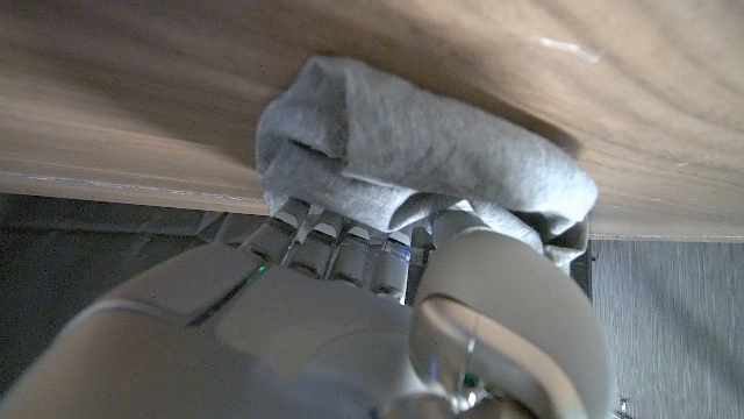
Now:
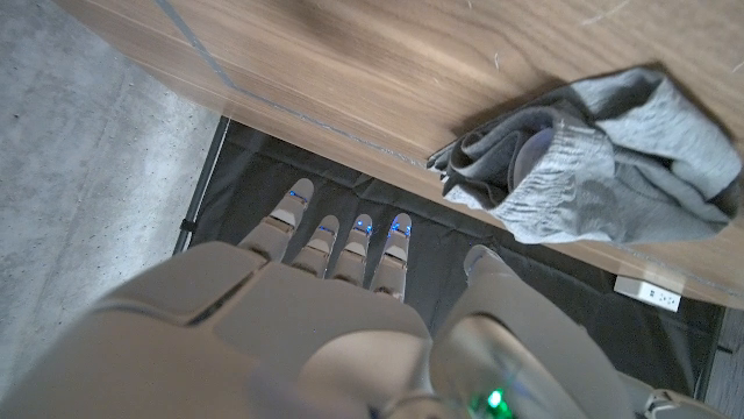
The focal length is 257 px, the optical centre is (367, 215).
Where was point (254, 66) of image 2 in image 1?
out of view
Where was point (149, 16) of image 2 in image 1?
out of view
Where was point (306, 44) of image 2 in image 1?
out of view
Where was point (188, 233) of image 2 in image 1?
out of view
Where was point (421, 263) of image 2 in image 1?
hidden
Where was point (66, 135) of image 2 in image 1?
out of view
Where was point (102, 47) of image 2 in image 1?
out of view
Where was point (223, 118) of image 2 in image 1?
out of view
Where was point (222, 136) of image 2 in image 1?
out of view
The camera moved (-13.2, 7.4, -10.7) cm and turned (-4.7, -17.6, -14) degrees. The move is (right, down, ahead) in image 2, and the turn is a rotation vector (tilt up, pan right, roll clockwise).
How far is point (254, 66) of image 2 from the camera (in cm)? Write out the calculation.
Same point in image 1: out of view, so can't triangulate
Depth by eye ≈ 31.5 cm
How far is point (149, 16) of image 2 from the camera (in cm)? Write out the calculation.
Same point in image 1: out of view, so can't triangulate
Depth by eye ≈ 29.0 cm
